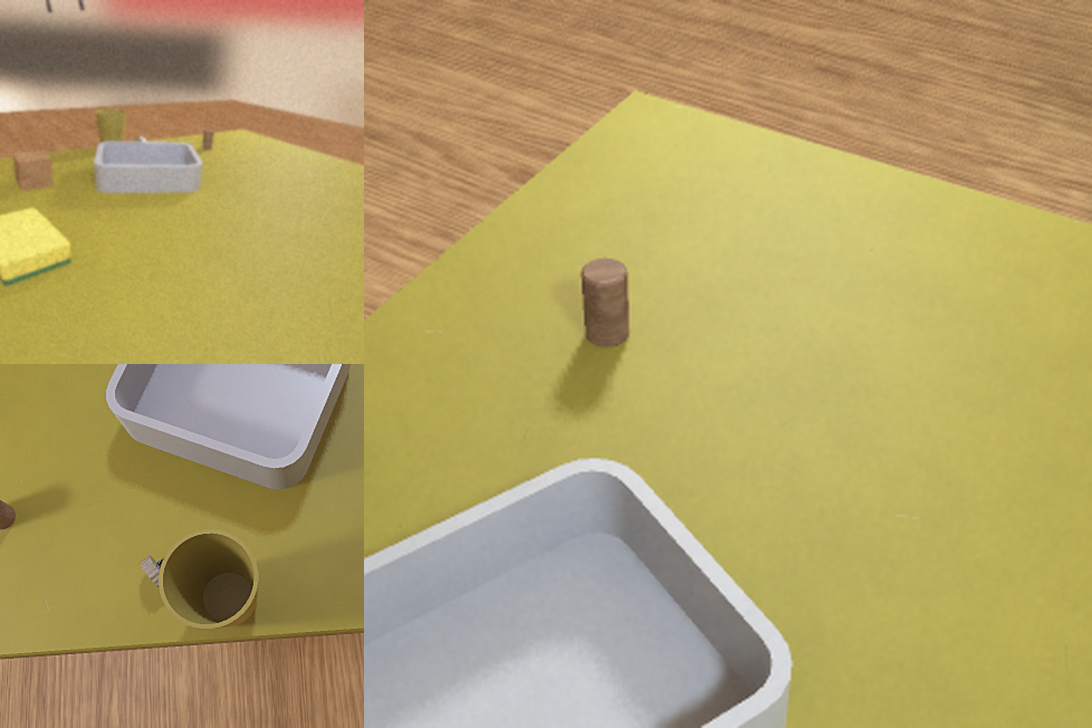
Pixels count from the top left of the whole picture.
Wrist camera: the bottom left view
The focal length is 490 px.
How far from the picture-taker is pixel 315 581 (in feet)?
1.340

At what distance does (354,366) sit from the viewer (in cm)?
45.1

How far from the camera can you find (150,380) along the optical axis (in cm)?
49.7

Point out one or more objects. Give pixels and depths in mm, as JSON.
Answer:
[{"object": "cup", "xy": [209, 579], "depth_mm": 426}, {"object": "tray", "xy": [235, 385], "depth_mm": 473}]

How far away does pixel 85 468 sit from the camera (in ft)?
1.617

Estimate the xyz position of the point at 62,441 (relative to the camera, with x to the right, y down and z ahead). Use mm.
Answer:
(-114, -101, 507)

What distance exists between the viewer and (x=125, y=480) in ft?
1.571

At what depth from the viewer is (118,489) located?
47.8cm

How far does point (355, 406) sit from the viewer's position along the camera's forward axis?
1.445 ft

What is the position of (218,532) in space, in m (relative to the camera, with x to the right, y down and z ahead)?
(0.026, -0.010, 0.349)

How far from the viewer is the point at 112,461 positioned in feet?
1.600
